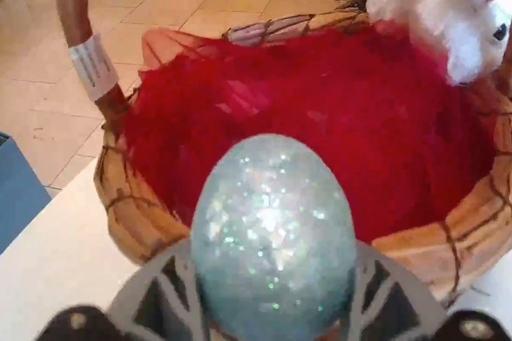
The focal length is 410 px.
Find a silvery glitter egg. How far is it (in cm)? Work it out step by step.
Position in the image: (270, 232)
Edges: (194, 263), (351, 221)
Apparent size = sqrt((351 - 194)^2 + (263 - 221)^2) = 163 px
Actual size: about 3.8 cm
Depth = focal length * actual size / apparent size = 410 * 3.8 / 163 = 9.6 cm
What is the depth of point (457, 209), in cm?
17.1
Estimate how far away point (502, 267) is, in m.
0.276
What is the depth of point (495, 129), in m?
0.215
